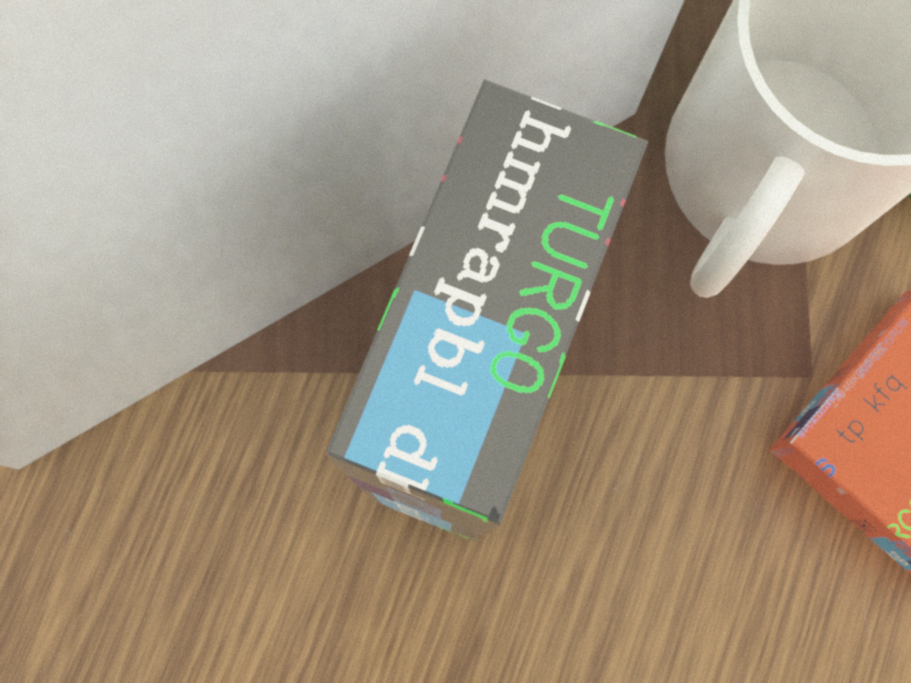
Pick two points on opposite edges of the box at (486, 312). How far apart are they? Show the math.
True size ≈ 3.9 cm
Endpoints: (399, 278), (569, 344)
Size in the image = √((569 - 399)² + (344 - 278)²) = 182 px
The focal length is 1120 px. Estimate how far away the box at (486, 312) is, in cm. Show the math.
Depth = focal length × true size / size in the image = 1120 × 3.9 / 182 = 24.0 cm
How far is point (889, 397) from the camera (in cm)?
38.2
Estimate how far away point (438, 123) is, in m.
0.320
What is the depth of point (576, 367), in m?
0.408
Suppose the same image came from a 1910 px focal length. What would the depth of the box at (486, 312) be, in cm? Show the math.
Depth = focal length × true size / size in the image = 1910 × 3.9 / 182 = 40.9 cm
